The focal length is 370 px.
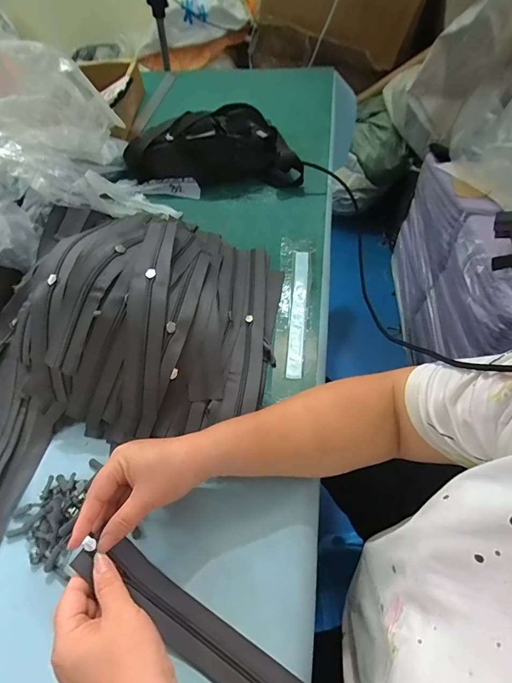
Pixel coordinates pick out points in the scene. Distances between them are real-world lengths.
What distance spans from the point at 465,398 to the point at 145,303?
1.029 ft

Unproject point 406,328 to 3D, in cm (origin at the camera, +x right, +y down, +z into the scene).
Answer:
(53.4, -4.5, 130.0)

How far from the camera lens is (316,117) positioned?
870mm

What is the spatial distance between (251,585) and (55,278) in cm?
37.9

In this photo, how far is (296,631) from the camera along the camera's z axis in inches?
12.85

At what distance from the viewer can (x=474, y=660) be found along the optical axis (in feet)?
0.689

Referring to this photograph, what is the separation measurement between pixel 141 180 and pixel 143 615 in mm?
640

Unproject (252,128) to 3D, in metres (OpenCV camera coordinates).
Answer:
(-0.006, -0.377, 0.649)

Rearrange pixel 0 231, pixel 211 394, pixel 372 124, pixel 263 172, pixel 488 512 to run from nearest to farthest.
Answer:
pixel 488 512, pixel 211 394, pixel 0 231, pixel 263 172, pixel 372 124

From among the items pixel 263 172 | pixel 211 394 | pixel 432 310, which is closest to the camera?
pixel 211 394

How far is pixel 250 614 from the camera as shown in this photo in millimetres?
334

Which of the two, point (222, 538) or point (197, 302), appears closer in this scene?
point (222, 538)

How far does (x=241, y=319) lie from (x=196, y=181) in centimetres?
30.6

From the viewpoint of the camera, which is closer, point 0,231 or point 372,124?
point 0,231

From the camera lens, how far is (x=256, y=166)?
0.650 metres

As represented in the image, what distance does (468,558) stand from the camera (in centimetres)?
23.2

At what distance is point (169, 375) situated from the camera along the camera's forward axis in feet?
1.322

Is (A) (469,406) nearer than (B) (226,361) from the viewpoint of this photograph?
Yes

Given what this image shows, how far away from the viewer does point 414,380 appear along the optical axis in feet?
1.140

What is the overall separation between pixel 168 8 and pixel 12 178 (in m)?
1.374

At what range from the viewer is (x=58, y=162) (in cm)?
50.9

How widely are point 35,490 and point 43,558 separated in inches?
2.76

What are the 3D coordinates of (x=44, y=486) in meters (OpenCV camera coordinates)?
(-0.229, 0.157, 0.398)
